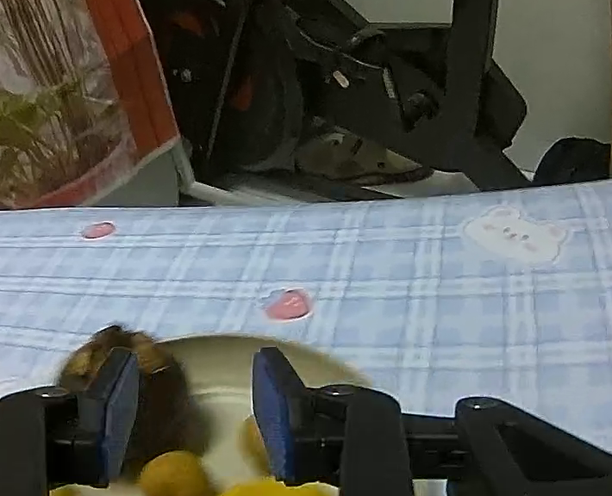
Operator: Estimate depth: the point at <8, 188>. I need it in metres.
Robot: roughly 0.981 metres
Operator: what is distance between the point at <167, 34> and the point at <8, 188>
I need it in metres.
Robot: roughly 0.447 metres
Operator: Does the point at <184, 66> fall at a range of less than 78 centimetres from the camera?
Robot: nope
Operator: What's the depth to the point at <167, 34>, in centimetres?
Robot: roughly 118.9 centimetres
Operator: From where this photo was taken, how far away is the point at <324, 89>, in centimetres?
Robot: roughly 112.6 centimetres
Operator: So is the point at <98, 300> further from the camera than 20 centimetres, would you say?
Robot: yep
